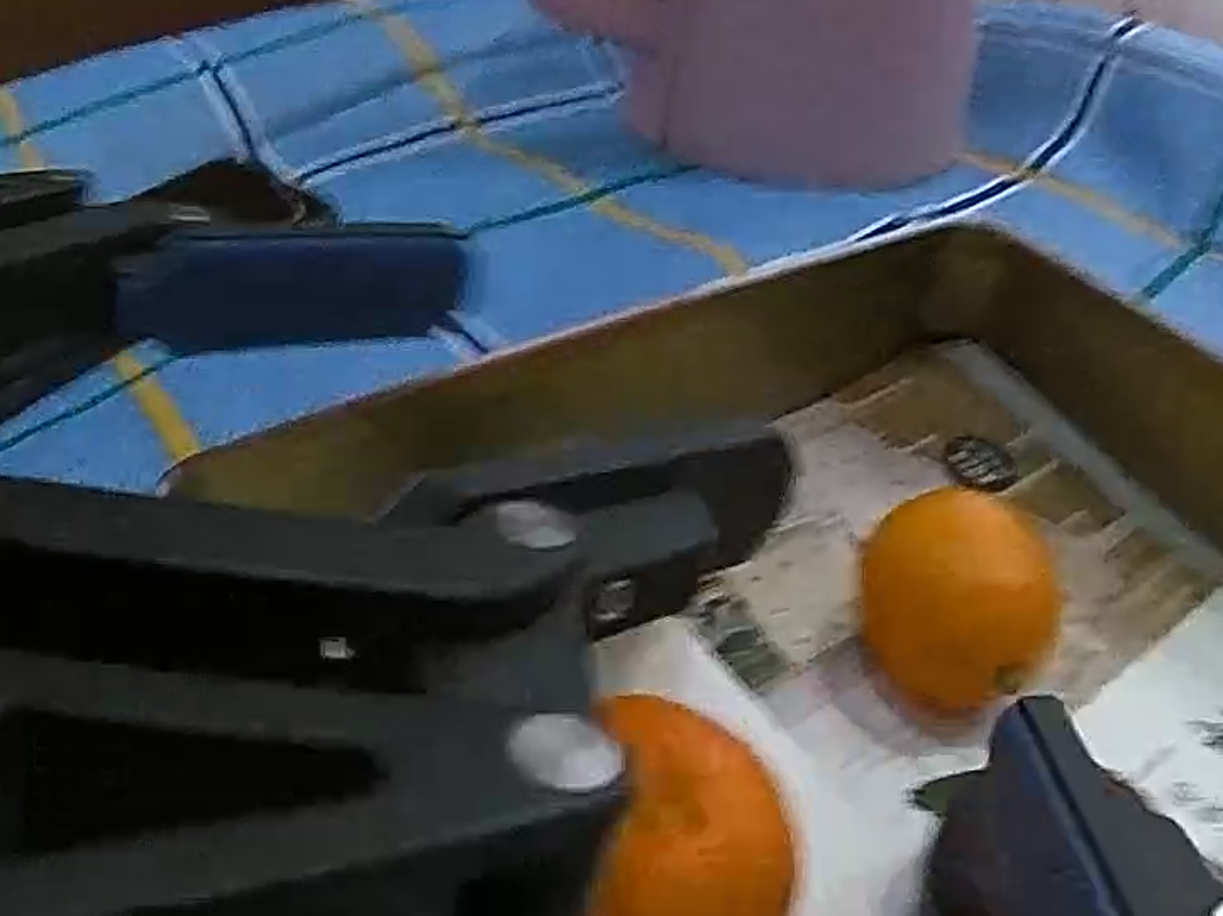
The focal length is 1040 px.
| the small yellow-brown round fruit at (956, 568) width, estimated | 0.035 m |
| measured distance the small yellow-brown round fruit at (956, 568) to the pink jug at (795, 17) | 0.231 m |
